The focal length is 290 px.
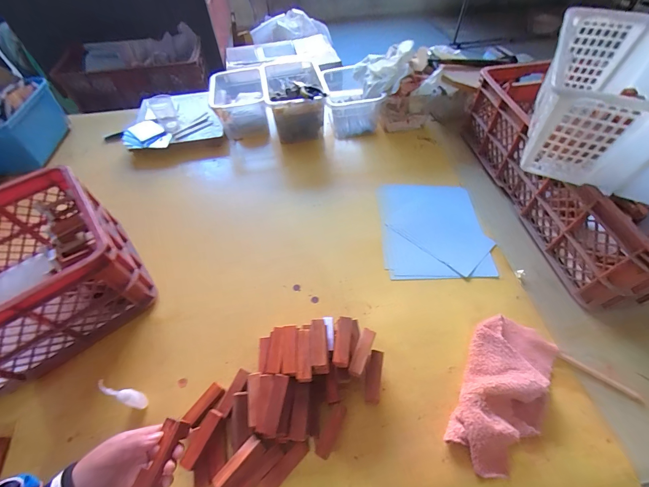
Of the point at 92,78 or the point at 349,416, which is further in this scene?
the point at 92,78

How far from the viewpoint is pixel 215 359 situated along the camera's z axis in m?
0.55

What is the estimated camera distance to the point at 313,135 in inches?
36.51

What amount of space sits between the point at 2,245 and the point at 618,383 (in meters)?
1.23

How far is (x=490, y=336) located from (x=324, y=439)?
34.3 centimetres

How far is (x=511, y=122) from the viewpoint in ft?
2.34

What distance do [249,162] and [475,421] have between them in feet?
2.74

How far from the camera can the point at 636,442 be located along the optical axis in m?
0.45

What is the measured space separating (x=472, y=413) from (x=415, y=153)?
700mm

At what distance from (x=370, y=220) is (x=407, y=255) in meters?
0.12

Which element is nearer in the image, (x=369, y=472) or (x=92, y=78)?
(x=369, y=472)

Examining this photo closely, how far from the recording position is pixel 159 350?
0.55 m

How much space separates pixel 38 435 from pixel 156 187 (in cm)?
63.0

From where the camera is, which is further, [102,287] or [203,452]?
[102,287]

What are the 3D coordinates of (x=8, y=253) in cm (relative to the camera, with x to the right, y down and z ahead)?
(-70.0, 2.2, 64.2)

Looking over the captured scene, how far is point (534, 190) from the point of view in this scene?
2.182ft

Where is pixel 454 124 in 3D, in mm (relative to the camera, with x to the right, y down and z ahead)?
(412, -377, 914)

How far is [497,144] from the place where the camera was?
0.78 meters

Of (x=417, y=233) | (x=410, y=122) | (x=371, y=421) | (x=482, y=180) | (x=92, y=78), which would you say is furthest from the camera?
(x=92, y=78)

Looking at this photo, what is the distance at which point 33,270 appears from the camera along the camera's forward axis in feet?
2.18

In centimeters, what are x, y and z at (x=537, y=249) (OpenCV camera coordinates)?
(48.8, 1.3, 66.5)

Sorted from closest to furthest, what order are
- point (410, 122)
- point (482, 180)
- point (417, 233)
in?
point (417, 233)
point (482, 180)
point (410, 122)

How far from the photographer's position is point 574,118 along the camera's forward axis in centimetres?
45.1
